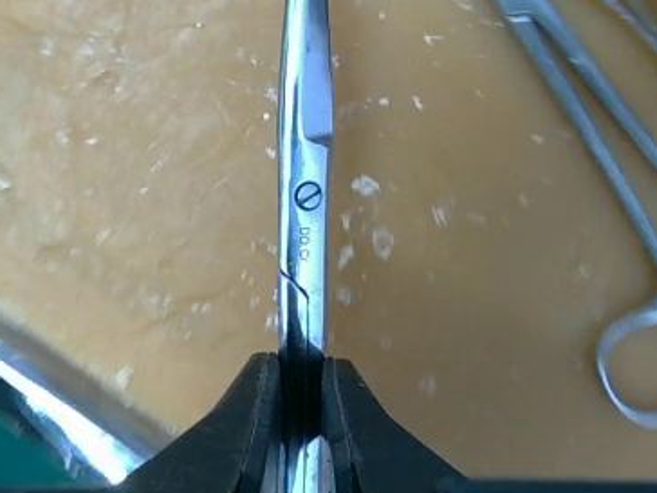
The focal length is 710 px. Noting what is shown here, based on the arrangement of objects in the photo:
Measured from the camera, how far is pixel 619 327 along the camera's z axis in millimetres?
163

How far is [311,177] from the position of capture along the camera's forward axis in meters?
0.136

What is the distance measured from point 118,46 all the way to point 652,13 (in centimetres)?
11.2

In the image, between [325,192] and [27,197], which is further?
[27,197]

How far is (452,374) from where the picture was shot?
6.55 inches

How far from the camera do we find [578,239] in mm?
159

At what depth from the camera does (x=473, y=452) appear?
17.0 cm

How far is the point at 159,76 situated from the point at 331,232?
0.165 feet

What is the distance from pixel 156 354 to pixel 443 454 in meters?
0.073

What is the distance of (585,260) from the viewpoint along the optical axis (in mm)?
160

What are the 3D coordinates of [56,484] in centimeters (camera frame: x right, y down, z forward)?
(-6.7, 5.9, 17.1)

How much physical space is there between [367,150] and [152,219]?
0.050m

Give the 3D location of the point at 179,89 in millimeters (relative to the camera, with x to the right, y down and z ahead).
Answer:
(-32, -34, 154)

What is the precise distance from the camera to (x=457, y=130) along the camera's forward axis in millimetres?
155

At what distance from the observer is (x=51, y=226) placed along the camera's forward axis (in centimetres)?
16.0

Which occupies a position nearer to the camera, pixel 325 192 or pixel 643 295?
pixel 325 192

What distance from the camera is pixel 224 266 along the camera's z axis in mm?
162

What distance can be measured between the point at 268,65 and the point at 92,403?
8.9 centimetres

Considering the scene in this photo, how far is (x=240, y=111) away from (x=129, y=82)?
0.025 meters

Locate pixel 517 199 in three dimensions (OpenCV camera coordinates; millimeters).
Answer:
(41, -10, 158)

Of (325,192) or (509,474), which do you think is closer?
(325,192)
